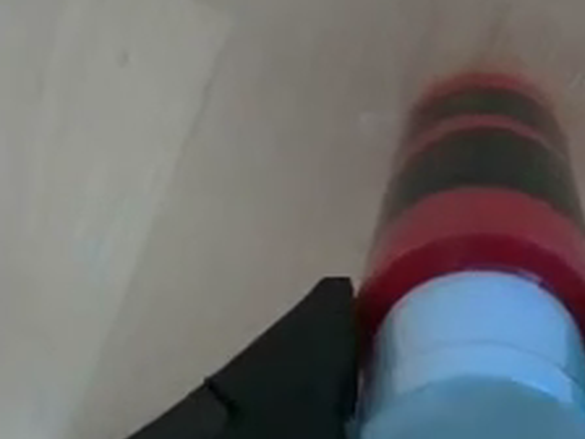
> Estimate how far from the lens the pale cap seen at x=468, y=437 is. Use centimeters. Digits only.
8.2
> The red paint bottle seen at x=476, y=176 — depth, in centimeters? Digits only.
11.5
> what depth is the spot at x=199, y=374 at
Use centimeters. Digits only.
20.7
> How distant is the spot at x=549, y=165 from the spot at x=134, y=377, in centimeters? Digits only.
12.4
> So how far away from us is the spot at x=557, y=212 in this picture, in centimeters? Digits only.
10.7
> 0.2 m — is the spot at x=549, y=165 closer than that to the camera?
Yes.
